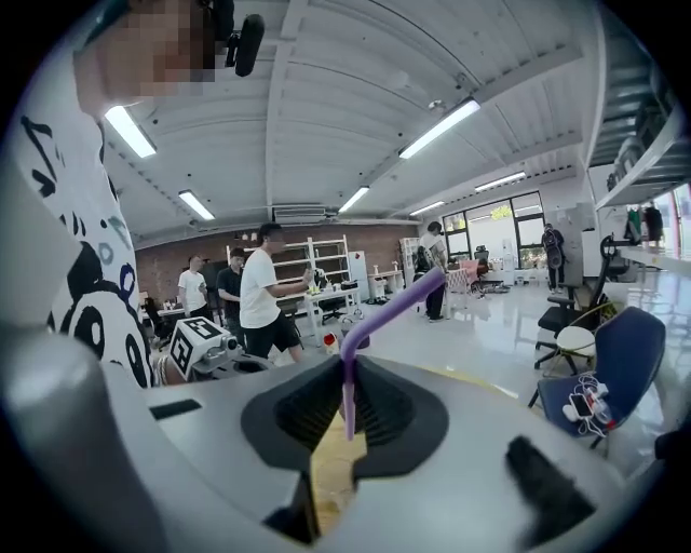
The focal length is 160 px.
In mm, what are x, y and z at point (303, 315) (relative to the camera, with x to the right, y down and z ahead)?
(-1178, 1048, 4152)

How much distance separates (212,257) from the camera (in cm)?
373.2

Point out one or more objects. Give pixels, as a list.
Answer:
- straw (388, 310)

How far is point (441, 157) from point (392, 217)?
2.809 metres

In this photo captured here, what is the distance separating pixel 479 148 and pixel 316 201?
380.7cm

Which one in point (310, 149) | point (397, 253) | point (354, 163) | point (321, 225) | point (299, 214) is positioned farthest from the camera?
point (397, 253)

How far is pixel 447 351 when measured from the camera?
176.2cm

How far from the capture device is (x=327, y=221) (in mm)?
4692

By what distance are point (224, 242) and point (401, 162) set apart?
473.4cm

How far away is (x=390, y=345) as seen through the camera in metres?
2.235

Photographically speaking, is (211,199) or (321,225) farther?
(321,225)

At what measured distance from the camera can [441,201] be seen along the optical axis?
412.9 cm

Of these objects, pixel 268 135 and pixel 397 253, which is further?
pixel 397 253

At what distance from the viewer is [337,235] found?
4939 mm

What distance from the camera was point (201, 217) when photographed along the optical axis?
3.174m

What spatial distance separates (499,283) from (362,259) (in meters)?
4.319

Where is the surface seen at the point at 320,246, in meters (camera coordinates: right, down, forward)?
(-0.836, -0.870, 4.704)

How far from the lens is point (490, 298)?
305.6cm
